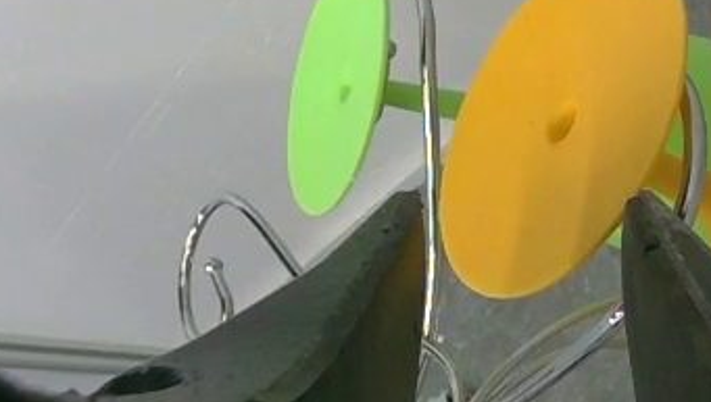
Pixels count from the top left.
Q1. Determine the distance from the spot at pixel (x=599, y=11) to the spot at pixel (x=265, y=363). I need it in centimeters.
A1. 12.0

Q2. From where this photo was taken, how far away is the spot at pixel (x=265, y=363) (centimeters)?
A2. 8.4

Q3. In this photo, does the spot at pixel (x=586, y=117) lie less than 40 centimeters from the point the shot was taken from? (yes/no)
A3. Yes.

